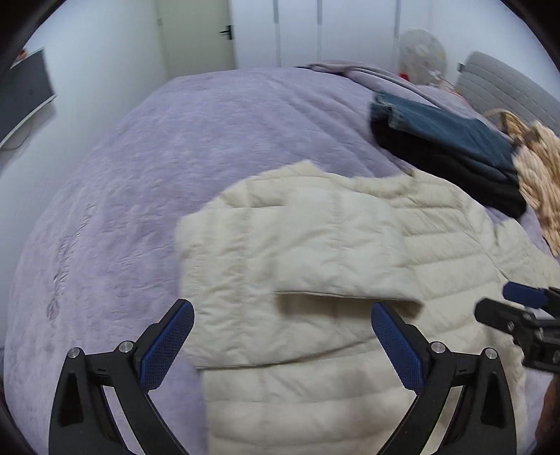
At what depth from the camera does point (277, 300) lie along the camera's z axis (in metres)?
0.185

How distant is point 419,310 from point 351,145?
330 millimetres

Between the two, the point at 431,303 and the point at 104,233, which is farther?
the point at 104,233

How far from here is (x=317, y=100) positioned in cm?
54.1

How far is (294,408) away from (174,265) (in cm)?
20.1

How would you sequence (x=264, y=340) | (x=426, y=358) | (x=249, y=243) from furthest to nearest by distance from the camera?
1. (x=249, y=243)
2. (x=264, y=340)
3. (x=426, y=358)

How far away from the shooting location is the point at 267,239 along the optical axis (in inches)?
8.40

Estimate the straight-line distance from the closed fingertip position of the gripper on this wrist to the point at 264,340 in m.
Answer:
0.065

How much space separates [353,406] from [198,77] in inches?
51.95

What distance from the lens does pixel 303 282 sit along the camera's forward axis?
171mm

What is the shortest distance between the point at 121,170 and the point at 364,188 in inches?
19.32

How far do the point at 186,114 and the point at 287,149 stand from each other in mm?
408

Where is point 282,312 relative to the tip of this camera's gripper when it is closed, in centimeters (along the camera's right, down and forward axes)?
(0.1, 3.0, 4.9)

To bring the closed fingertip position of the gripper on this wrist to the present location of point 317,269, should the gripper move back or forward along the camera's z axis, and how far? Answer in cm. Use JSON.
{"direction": "forward", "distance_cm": 4.6}

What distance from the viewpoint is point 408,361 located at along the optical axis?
64mm

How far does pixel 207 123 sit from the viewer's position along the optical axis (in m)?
0.477

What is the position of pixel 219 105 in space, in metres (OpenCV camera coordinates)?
(-0.192, -0.407, 0.553)

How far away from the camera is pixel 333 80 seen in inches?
30.08

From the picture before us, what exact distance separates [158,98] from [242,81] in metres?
0.380

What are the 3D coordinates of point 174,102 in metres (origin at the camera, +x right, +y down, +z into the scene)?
(-0.412, -0.517, 0.626)

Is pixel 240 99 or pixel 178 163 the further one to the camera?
pixel 240 99

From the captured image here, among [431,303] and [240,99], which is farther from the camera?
[240,99]

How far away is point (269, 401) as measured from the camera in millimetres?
138

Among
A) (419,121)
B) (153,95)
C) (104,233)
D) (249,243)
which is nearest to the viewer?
(249,243)

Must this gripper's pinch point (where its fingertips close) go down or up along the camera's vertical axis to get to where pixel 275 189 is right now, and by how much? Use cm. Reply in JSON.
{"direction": "up", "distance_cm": 9.2}

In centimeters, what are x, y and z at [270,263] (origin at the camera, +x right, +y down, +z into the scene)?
(-1.1, 2.5, 20.1)

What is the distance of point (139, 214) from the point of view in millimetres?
284
